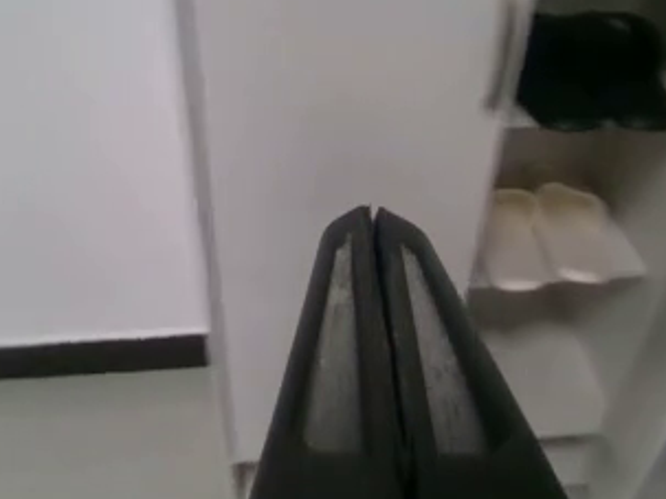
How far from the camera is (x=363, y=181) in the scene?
55.0 cm

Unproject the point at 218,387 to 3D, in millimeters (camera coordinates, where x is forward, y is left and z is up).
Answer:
(683, 110, -132)

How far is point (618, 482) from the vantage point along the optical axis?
85.5 centimetres

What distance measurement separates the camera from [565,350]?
928 mm

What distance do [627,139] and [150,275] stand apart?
59.0 centimetres

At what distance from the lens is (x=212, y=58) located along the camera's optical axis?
0.462 meters

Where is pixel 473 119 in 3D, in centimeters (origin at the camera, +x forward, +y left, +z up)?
(53.1, -10.2, 9.5)

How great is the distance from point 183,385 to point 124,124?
404 millimetres

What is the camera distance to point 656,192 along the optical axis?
74.5cm

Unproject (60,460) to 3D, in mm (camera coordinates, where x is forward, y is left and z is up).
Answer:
(921, 356, -275)

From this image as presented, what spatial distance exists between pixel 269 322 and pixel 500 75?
285mm

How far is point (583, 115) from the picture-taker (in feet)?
1.995

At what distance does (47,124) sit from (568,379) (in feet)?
2.231

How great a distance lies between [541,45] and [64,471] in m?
0.755

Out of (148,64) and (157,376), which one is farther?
(157,376)

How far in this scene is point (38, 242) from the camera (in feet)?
2.824

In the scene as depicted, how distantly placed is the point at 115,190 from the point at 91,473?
0.371 m

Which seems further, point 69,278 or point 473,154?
point 69,278

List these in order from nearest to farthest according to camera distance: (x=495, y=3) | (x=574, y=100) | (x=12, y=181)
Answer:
(x=495, y=3)
(x=574, y=100)
(x=12, y=181)

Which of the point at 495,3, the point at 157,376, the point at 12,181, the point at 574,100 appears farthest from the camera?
the point at 157,376

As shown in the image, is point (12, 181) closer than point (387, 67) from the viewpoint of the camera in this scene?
No

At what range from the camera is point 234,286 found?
1.967ft

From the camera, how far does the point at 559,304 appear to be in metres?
0.974
